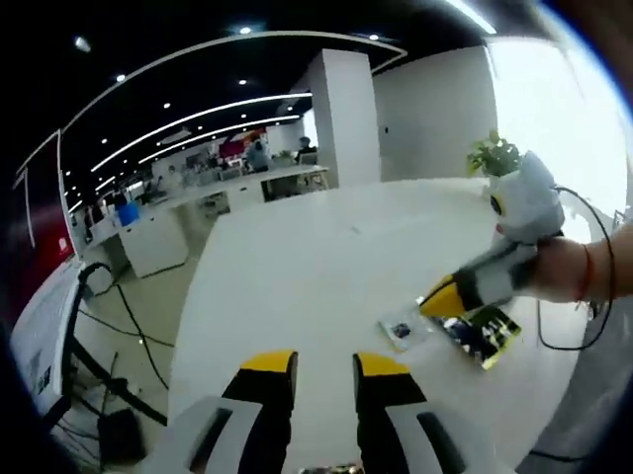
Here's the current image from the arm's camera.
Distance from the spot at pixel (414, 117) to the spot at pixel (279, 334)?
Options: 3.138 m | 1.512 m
3.138 m
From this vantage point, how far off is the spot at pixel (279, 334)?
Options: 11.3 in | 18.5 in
11.3 in
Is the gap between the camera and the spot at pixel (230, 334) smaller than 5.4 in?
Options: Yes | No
No
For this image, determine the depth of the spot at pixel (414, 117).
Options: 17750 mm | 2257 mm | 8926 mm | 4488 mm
2257 mm
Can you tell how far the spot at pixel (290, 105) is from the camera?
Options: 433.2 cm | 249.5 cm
433.2 cm
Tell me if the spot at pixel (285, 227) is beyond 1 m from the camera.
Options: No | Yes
No
